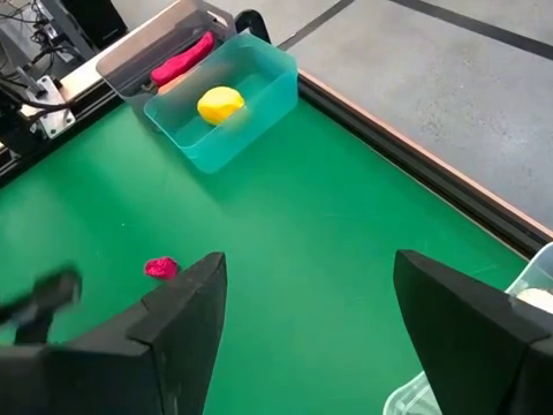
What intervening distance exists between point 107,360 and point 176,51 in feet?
2.197

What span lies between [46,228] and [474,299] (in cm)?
58.4

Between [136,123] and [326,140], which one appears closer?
[326,140]

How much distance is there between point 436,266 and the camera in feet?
0.308

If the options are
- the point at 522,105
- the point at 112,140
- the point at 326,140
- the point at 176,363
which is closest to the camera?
the point at 176,363

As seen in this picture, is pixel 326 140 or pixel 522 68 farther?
pixel 522 68

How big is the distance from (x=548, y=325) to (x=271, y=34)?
230.7cm

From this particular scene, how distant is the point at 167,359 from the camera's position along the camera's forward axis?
0.208 ft

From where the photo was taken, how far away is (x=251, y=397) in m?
0.347

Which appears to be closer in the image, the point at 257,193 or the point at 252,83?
the point at 257,193

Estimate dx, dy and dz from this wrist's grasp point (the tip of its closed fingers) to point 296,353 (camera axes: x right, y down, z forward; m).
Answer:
(0.011, 0.121, 0.249)

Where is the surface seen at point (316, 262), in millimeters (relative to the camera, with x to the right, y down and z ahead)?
(42, 58, 402)

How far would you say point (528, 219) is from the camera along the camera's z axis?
0.356 meters

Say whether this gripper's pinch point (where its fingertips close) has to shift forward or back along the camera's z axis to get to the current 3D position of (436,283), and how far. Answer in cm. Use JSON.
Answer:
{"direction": "back", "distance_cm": 2.6}

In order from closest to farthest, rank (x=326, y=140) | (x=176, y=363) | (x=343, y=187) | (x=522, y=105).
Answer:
(x=176, y=363), (x=343, y=187), (x=326, y=140), (x=522, y=105)

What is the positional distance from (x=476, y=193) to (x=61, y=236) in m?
0.519

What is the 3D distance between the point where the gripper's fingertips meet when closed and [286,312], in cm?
28.5

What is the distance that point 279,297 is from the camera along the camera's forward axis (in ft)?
1.283

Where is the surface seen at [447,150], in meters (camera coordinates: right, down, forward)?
(0.663, -0.221, 1.469)

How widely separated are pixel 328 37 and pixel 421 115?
74.1cm

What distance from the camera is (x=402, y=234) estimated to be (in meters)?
0.395

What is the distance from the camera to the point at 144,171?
540 millimetres

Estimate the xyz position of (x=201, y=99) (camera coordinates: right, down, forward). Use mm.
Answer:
(-106, -151, 524)

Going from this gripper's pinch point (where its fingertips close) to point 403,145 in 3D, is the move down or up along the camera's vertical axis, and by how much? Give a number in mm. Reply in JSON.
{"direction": "up", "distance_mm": 90}

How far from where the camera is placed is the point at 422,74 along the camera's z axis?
170.1 centimetres

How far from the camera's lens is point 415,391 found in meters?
0.314

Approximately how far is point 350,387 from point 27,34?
2.896 metres
